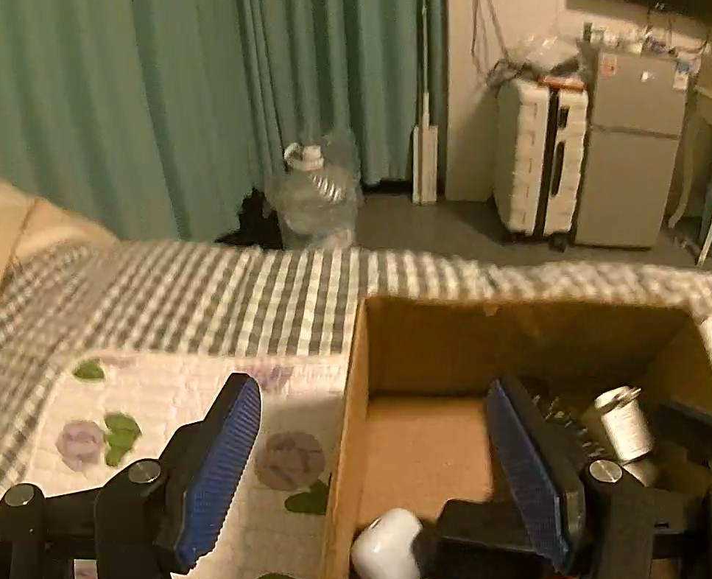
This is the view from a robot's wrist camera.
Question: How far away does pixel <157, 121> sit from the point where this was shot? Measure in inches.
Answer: 54 inches

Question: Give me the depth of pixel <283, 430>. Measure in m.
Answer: 0.31 meters

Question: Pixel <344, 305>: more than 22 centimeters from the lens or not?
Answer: yes

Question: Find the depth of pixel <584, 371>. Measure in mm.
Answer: 294 millimeters

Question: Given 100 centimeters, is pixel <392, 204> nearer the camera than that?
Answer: no

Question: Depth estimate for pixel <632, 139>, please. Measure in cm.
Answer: 139 centimeters

